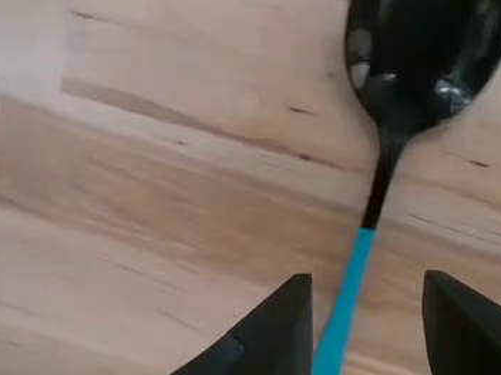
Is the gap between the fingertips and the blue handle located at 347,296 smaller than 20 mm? No
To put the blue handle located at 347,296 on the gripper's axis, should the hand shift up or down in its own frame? Down
